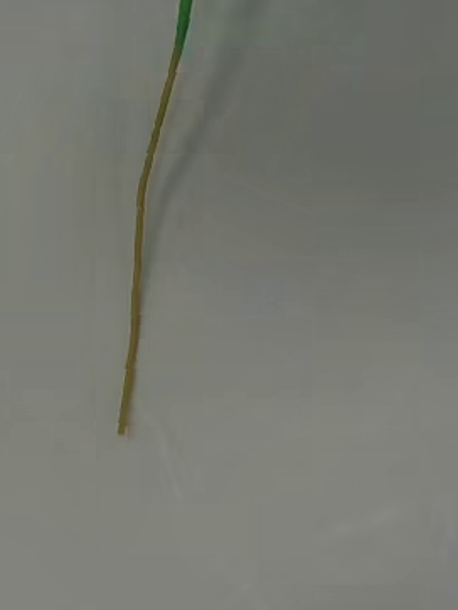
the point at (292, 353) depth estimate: 245 mm
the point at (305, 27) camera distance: 227 mm
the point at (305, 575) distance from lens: 256 mm
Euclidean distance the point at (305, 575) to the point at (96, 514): 84 mm
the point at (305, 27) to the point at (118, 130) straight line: 76 mm
